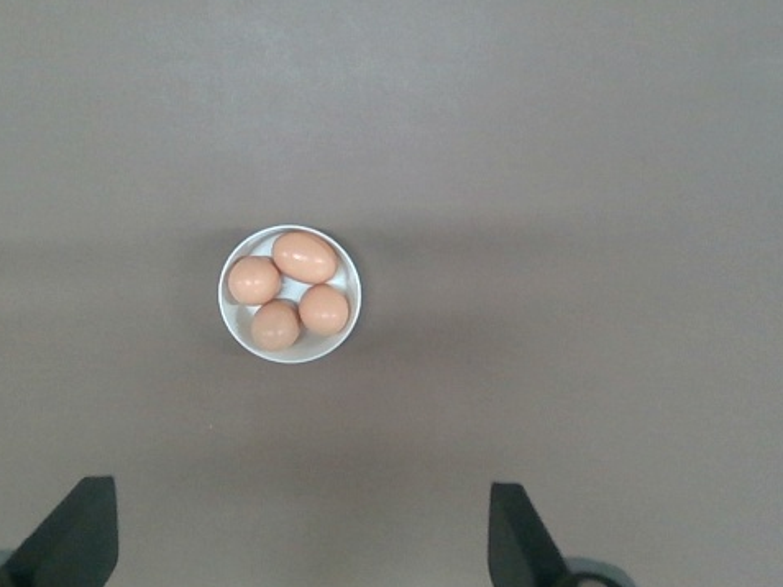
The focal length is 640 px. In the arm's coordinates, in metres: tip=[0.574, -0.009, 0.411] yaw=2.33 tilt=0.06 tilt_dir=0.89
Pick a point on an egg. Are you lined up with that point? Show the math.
Egg: at (304, 254)
Spot straight below the gripper: (329, 257)
Offset right in the picture ≈ -0.021 m
Offset up in the picture ≈ 0.003 m
Picture right, in the arm's axes = (cos(yaw), sin(yaw)) = (cos(2.33), sin(2.33)) = (-0.688, 0.725)
Picture up, in the arm's axes = (-sin(yaw), cos(yaw)) = (-0.725, -0.688)
Move = offset right × picture right + offset up × picture up = -0.021 × (-0.688, 0.725) + 0.003 × (-0.725, -0.688) = (0.012, -0.017) m
Target = tip + move = (0.574, -0.009) + (0.012, -0.017) = (0.586, -0.026) m
Length of the move = √(0.012² + (-0.017)²) = 0.021 m
Lined up (within 0.02 m)? 0.021 ≥ 0.02, so no
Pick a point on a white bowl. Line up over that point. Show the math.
White bowl: at (311, 345)
Spot straight below the gripper: (329, 257)
Offset right in the picture ≈ -0.018 m
Offset up in the picture ≈ -0.078 m
Picture right, in the arm's axes = (cos(yaw), sin(yaw)) = (cos(2.33), sin(2.33)) = (-0.688, 0.725)
Picture up, in the arm's axes = (-sin(yaw), cos(yaw)) = (-0.725, -0.688)
Move = offset right × picture right + offset up × picture up = -0.018 × (-0.688, 0.725) + (-0.078) × (-0.725, -0.688) = (0.069, 0.041) m
Target = tip + move = (0.574, -0.009) + (0.069, 0.041) = (0.643, 0.032) m
Length of the move = √(0.069² + 0.041²) = 0.080 m
Lined up before the move (within 0.02 m)? 0.080 ≥ 0.02, so no
